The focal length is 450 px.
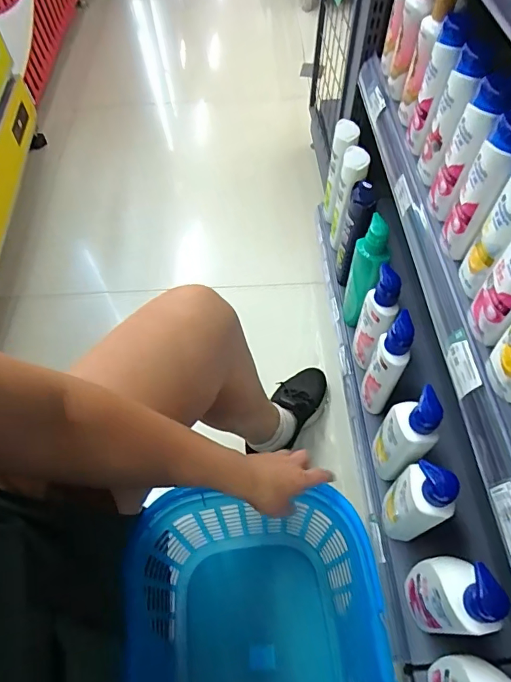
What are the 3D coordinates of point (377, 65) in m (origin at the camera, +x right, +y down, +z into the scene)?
(0.202, -0.456, 0.752)

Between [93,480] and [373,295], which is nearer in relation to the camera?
[93,480]

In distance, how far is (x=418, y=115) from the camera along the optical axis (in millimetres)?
609

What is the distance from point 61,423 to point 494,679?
1.639 ft

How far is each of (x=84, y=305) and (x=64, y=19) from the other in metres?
1.183

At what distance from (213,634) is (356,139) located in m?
0.895

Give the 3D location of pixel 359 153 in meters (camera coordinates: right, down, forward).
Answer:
(0.184, -0.331, 0.798)

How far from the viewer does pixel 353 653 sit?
65.8 centimetres

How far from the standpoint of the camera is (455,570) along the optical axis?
528 mm

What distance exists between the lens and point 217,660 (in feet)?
2.398

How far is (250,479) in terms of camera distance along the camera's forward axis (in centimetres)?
46.0

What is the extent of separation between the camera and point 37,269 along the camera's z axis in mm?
1043

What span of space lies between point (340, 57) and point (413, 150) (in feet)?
1.447

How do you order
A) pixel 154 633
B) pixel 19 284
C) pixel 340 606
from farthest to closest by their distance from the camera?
pixel 19 284, pixel 340 606, pixel 154 633

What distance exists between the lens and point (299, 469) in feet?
1.771

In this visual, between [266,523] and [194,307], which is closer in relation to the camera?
[194,307]

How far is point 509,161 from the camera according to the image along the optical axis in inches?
16.86

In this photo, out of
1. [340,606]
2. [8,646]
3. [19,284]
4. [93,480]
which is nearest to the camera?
[8,646]

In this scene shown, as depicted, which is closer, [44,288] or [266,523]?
[266,523]

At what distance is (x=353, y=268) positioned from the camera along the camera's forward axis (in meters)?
0.800

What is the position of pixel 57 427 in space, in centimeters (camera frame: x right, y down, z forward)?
(-15.3, 6.7, 35.0)

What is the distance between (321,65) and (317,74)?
2.9 cm

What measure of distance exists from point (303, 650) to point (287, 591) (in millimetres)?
85
